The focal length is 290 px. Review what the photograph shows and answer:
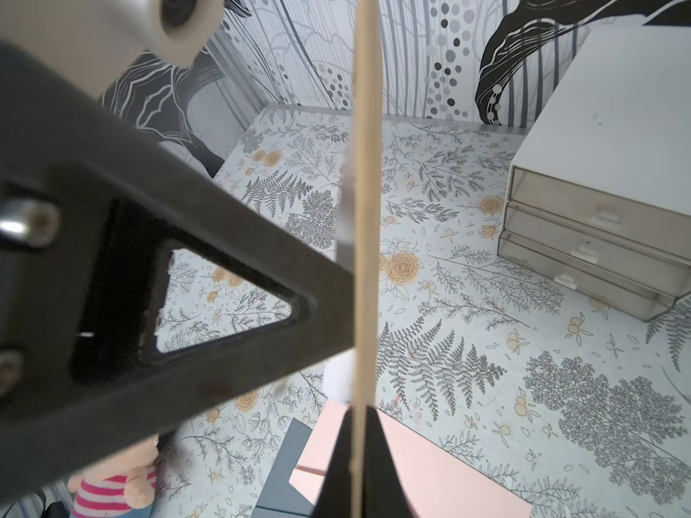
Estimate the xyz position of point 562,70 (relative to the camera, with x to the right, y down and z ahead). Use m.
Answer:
(0.272, -0.221, 0.349)

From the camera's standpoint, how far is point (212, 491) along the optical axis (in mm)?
367

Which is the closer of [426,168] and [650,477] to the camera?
[650,477]

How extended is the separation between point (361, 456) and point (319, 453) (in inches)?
12.14

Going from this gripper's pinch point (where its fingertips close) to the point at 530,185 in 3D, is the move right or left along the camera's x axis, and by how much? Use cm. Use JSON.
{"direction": "right", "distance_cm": 15.1}

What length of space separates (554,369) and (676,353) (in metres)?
0.102

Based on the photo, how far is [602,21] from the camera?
11.62 inches

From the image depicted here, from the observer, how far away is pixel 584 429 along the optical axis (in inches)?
10.08

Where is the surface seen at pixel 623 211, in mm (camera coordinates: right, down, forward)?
(201, -32, 199)

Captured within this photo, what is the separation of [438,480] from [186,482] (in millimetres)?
318

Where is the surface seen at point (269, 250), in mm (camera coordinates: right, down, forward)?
(-17, -2, 68)

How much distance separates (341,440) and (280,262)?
4.8 centimetres

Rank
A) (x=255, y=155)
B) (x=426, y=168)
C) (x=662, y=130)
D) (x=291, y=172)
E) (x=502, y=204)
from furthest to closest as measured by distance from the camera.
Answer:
(x=255, y=155)
(x=291, y=172)
(x=426, y=168)
(x=502, y=204)
(x=662, y=130)

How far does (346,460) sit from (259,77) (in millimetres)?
755

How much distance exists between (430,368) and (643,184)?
0.241 m

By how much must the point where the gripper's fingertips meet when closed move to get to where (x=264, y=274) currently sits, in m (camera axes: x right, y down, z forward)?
(-0.025, -0.047, -0.024)

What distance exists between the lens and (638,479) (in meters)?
0.231

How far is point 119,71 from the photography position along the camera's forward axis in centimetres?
9.8

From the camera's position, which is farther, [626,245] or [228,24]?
[228,24]

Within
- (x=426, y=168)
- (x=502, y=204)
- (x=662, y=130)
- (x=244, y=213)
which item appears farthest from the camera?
(x=426, y=168)

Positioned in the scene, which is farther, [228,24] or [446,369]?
[228,24]

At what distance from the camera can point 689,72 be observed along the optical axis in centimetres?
20.7

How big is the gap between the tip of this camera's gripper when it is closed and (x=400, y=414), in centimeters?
25.7

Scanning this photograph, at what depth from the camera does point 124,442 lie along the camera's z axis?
0.172ft

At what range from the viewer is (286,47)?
0.550 metres

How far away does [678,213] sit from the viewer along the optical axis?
0.176 meters

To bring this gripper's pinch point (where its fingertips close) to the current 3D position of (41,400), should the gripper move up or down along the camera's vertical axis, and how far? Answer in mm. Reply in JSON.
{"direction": "up", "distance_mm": 29}
